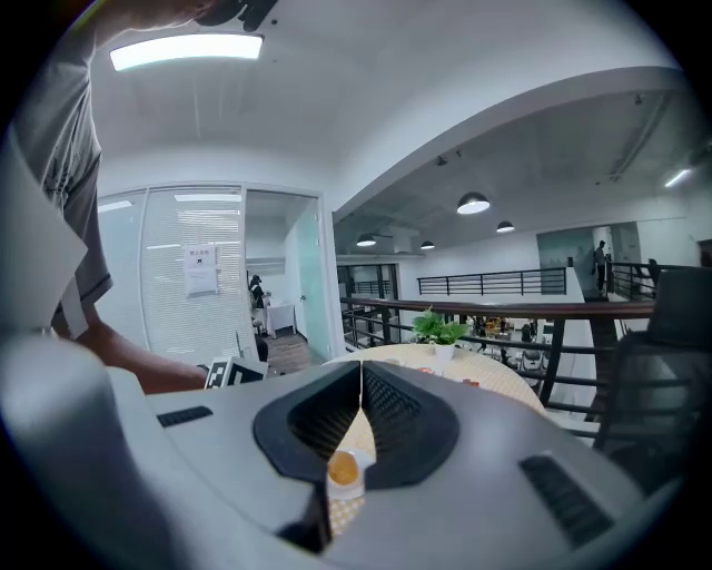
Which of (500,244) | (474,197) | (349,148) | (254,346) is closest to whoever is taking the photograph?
(254,346)

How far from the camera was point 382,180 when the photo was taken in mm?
1459

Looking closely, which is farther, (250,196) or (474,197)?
(474,197)

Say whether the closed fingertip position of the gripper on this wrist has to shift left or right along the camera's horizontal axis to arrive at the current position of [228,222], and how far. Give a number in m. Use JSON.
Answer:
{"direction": "left", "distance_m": 1.362}

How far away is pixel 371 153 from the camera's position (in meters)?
1.441

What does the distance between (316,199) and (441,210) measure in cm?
448.9

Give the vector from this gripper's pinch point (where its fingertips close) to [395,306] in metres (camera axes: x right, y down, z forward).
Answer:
(0.318, 0.183, 1.382)

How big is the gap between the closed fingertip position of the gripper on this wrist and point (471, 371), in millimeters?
807

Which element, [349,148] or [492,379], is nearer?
[492,379]

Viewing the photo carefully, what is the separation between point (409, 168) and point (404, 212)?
4.110 metres

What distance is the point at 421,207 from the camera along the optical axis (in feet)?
15.562

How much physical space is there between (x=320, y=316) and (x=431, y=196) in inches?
163.91

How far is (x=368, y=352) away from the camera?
1006 millimetres

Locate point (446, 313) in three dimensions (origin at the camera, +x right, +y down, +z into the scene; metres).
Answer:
(0.597, 0.228, 1.085)

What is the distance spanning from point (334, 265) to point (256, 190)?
1286 mm

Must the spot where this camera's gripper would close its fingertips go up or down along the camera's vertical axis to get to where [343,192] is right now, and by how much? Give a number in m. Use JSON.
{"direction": "up", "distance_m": 1.155}

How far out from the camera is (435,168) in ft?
9.558

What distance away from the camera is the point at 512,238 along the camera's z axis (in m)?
4.323

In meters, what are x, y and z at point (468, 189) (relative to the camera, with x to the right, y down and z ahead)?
(2.805, -2.373, 3.607)

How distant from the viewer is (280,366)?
226.3 centimetres

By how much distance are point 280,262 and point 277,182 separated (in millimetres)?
3131

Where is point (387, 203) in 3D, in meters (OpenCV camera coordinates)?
(0.750, -2.203, 4.469)

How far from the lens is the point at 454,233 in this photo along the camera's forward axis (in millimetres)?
5579

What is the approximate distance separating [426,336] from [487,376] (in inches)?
13.45

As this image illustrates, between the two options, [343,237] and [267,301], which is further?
[343,237]

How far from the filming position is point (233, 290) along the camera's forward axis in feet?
4.684

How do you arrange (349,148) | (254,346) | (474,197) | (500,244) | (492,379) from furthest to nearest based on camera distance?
(500,244), (474,197), (349,148), (254,346), (492,379)
